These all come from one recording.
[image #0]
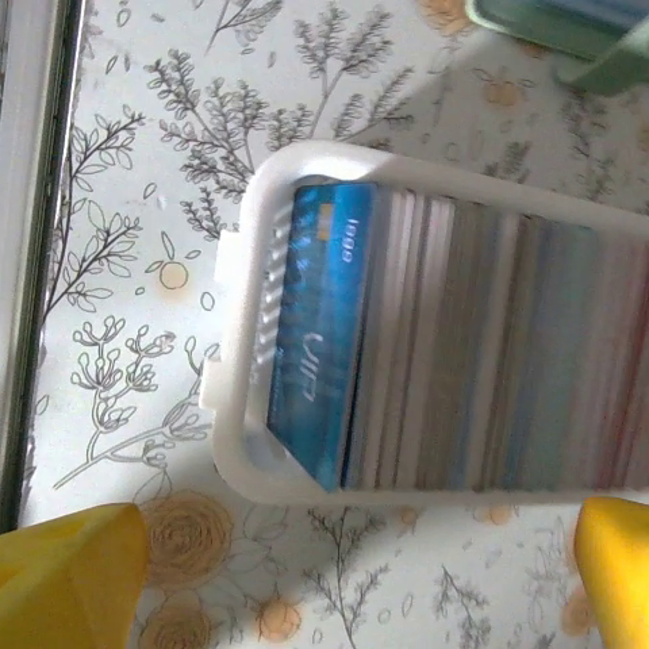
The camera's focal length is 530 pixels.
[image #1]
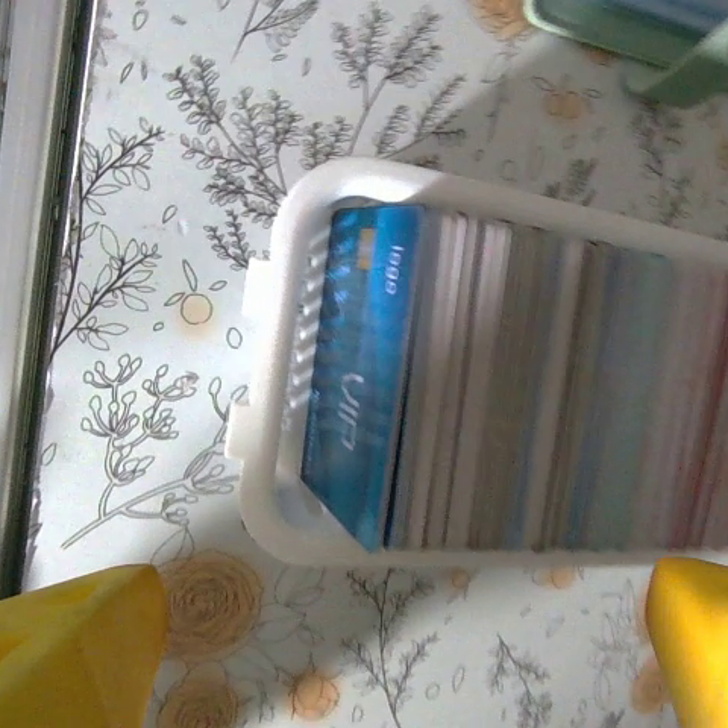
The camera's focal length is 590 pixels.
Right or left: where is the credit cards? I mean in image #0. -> Right
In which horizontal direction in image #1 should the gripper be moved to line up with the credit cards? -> Right
